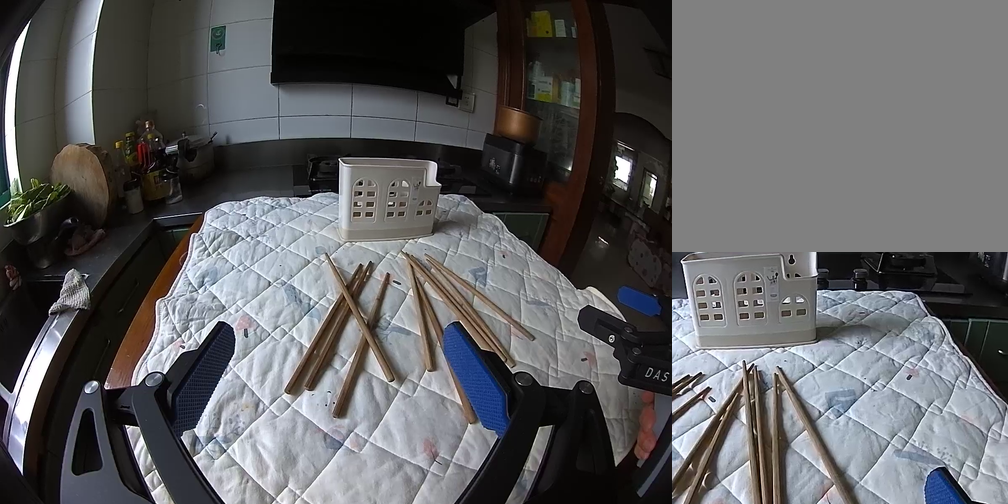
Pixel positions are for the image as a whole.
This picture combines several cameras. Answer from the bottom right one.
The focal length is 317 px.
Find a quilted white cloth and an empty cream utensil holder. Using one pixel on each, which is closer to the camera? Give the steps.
Quilted white cloth: pixel (897, 444), depth: about 30.9 cm
Empty cream utensil holder: pixel (751, 303), depth: about 44.4 cm
Comparison: 30.9 < 44.4
Closer to the camera: quilted white cloth
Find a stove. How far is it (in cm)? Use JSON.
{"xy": [897, 264], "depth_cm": 88.5}
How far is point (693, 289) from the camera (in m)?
0.43
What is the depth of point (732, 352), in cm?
47.2
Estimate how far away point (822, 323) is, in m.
0.55
